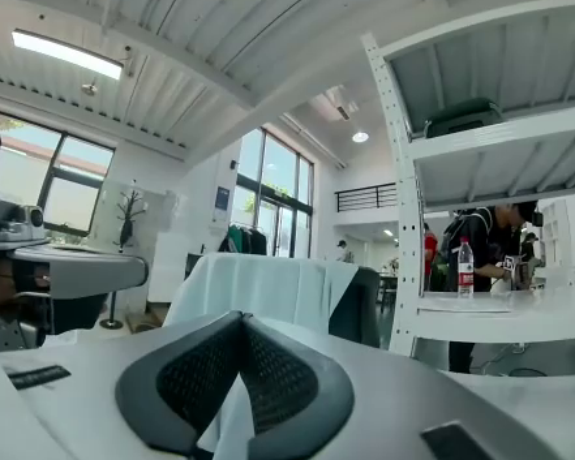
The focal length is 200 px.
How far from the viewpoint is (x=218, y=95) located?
187.2 cm

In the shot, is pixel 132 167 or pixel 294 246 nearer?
pixel 132 167

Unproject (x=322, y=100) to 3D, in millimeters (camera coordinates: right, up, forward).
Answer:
(1068, 3379, 4682)

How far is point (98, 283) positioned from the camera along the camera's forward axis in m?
0.099

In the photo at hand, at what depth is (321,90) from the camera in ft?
5.132

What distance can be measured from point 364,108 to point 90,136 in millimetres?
6657

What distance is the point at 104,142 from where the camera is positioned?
2111mm

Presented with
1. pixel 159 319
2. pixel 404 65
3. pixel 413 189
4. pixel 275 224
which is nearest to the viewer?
pixel 413 189

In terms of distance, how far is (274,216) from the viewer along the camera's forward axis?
17.523 feet

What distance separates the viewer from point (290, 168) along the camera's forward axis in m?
5.932

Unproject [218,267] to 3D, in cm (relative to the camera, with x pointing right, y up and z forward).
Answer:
(-9.3, -5.4, 25.8)

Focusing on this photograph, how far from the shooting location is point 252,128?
214.1 centimetres

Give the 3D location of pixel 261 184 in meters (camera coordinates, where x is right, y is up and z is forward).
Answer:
(-0.652, 1.174, 4.949)

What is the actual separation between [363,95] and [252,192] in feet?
13.239

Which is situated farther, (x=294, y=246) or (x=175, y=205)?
(x=294, y=246)

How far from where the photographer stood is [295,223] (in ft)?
19.236

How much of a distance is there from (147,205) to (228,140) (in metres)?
1.452

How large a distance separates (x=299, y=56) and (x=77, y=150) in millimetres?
3504

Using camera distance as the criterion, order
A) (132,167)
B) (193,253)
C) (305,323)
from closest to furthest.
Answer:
(305,323)
(132,167)
(193,253)

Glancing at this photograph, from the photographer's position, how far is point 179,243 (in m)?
2.781

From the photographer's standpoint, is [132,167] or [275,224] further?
[275,224]

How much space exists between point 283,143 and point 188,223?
13.127ft

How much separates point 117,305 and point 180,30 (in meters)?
3.290
